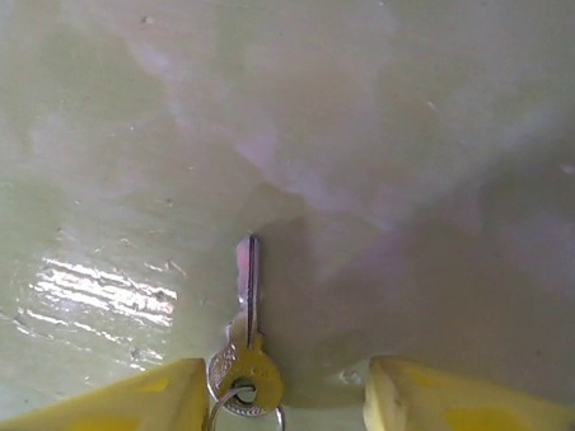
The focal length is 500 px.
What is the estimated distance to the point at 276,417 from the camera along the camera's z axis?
0.324 feet

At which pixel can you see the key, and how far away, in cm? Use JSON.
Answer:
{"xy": [248, 313], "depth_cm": 9.6}

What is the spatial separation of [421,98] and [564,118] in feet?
0.078

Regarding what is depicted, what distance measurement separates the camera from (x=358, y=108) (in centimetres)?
8.7

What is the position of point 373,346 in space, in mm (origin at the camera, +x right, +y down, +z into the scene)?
(16, 24, 94)

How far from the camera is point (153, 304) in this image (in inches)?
3.90

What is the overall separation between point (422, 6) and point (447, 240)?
0.134ft

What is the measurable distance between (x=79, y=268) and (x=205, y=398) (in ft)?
0.122

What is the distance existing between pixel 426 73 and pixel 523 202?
2.8 centimetres

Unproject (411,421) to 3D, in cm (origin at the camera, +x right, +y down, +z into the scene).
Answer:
(1.7, 2.8, 6.8)

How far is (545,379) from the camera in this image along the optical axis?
9.0 centimetres

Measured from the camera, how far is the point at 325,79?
87mm

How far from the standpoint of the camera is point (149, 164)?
0.095 m

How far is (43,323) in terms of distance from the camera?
0.103 metres

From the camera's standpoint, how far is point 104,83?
9.3 centimetres
